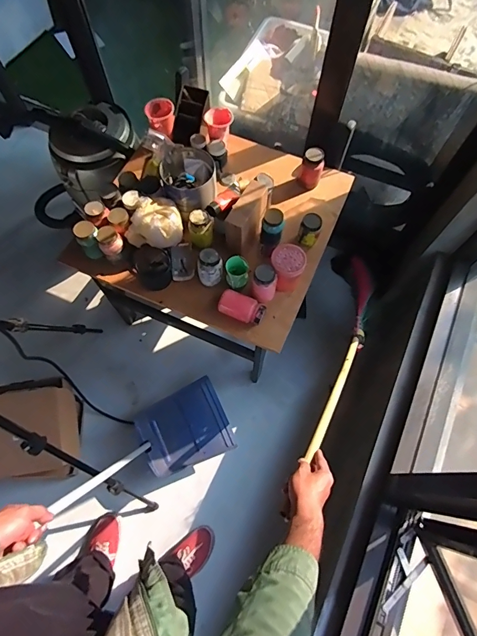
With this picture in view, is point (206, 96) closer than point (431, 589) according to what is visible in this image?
Yes

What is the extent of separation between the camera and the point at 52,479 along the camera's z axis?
50.94 inches

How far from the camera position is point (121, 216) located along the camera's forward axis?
1.037m

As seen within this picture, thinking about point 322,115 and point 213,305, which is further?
point 322,115

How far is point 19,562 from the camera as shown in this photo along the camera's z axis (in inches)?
20.24

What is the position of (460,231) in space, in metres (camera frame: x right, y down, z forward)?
(0.661, -0.257, 1.139)

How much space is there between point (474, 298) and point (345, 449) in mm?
607

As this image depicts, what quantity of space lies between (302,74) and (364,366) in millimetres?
1296

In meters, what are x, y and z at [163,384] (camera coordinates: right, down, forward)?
(-0.303, 0.267, 1.541)

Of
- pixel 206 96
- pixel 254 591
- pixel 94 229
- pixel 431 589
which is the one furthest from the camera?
pixel 431 589

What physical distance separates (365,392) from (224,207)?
779 mm

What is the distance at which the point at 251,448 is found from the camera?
1419mm

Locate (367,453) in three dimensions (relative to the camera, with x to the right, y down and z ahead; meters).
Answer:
(0.359, 0.377, 1.067)

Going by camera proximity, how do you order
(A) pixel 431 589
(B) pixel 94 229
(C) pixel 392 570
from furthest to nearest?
(A) pixel 431 589 → (B) pixel 94 229 → (C) pixel 392 570

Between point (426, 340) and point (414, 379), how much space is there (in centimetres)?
12.8

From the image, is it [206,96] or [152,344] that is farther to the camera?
[152,344]

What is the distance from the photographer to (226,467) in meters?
1.406

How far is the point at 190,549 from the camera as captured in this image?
1256 millimetres

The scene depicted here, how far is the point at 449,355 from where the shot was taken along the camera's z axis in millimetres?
1060

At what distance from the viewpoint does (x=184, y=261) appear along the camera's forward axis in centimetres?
109.3

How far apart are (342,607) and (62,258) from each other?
114.6 cm

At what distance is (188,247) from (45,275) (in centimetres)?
86.1

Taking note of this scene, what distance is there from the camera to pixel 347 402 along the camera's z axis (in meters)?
1.440
